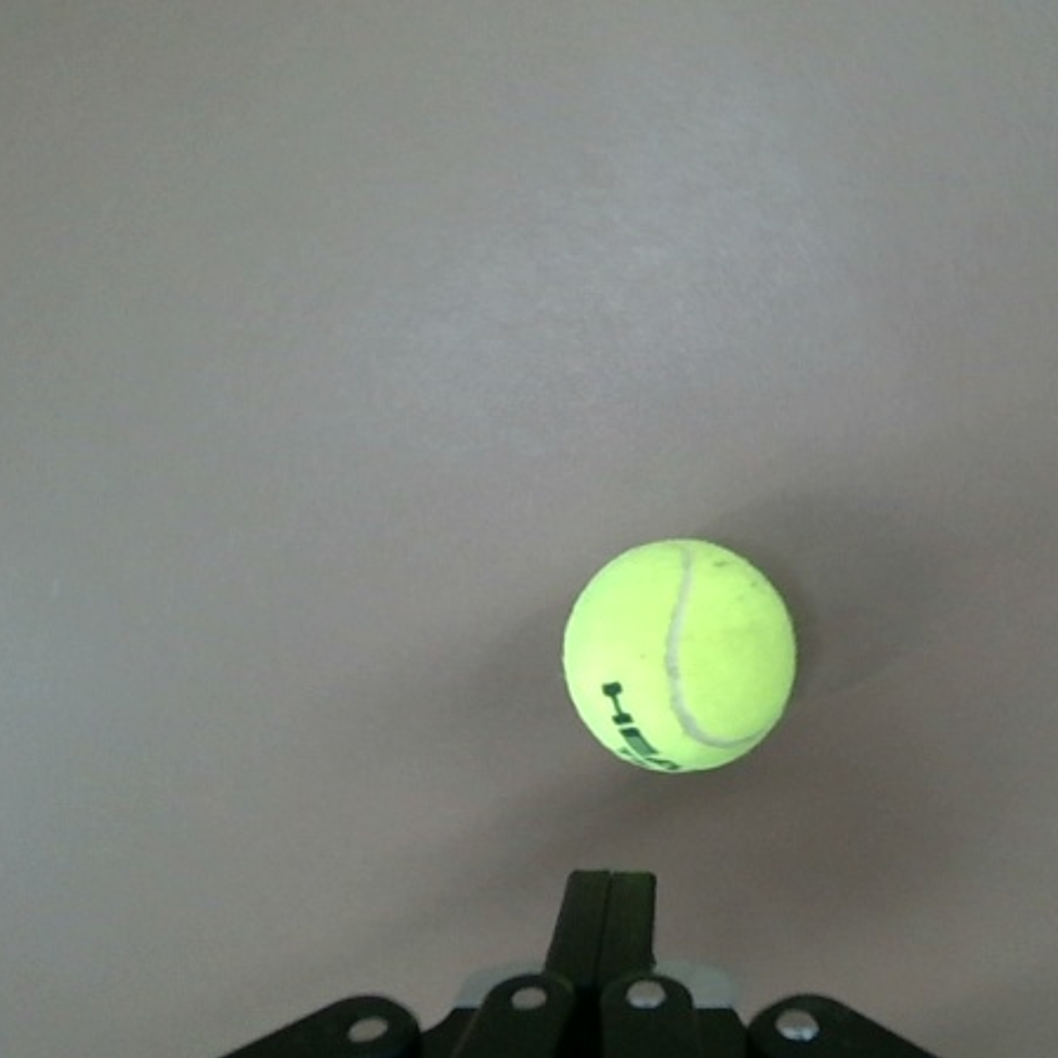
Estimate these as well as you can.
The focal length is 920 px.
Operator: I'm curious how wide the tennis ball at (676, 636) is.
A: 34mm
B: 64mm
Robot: B
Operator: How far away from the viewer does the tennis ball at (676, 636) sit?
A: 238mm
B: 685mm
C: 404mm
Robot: A
